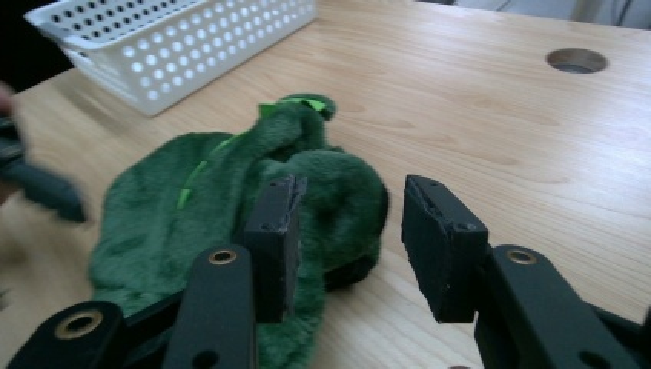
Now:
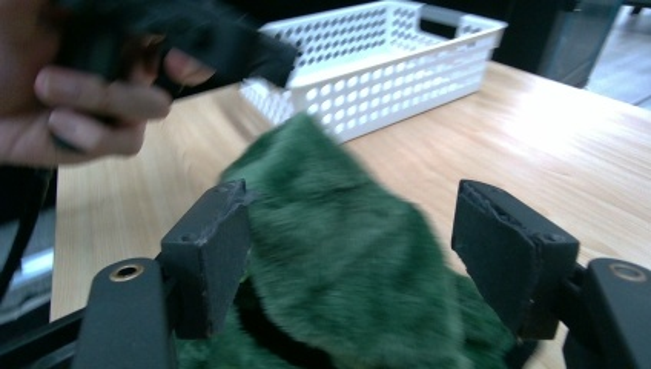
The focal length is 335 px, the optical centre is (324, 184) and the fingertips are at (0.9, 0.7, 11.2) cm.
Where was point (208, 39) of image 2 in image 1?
out of view
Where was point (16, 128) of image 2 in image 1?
out of view
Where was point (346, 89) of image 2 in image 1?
[167, 40]
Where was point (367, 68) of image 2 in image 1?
[180, 14]
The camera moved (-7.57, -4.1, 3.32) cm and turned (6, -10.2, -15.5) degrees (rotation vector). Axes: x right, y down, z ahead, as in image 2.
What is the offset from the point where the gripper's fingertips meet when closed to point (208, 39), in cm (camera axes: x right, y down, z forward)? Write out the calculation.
Match in image 1: out of view, so can't triangulate
Depth ~ 12.8 cm
Right of the camera = (x - centre x) * depth / focal length = (208 - 324) * 12.8 / 335 = -4.4 cm
Down from the camera = (y - centre y) * depth / focal length = (39 - 184) * 12.8 / 335 = -5.5 cm
Offset = (right, down, depth) - fingertips = (-4.4, -5.5, 12.8) - (0.9, 0.7, 11.2) = (-5.3, -6.2, 1.6) cm
Between the fingers? no
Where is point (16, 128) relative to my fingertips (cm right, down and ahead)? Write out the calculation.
Match in image 1: out of view, so can't triangulate
Depth ~ 18.6 cm
Right of the camera ~ -17.3 cm
Down from the camera ~ -3.1 cm
Offset = (right, down, depth) - fingertips = (-17.3, -3.1, 18.6) - (0.9, 0.7, 11.2) = (-18.2, -3.8, 7.4) cm
Between the fingers? no
